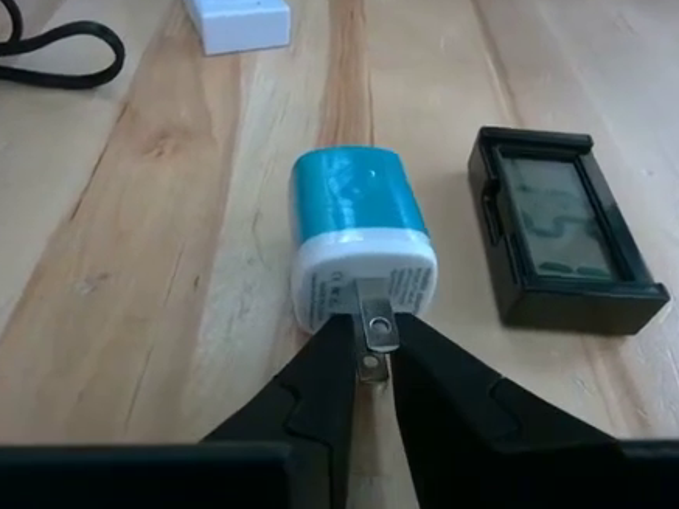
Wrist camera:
Operator: Along the viewing direction, how far away is pixel (505, 455)? Give it in cm.
Robot: approximately 5.4 centimeters
Operator: Please report the distance between the lens and pixel (376, 298). Give it in cm.
Robot: approximately 10.1 centimeters
Operator: How much further away from here is pixel (553, 75) than pixel (612, 253)? Give it in cm.
Robot: approximately 8.2 centimeters
Operator: Could you work out the distance between the metal prong seen at (375, 325) and pixel (676, 30)? Give it in cm.
Robot: approximately 25.0 centimeters
Operator: what is distance between pixel (553, 75) and the small blue-and-white charger plug seen at (361, 227)
Give it in cm.
Robot: approximately 15.0 centimeters
Operator: distance from camera to pixel (330, 452)? Give it in cm.
Robot: approximately 6.0 centimeters
Operator: Could you estimate how far pixel (302, 286) is from the camera? Give it in cm.
Robot: approximately 10.5 centimeters
Operator: What depth does the camera see the metal prong seen at (375, 325) at? Give it in cm.
Robot: approximately 9.7 centimeters
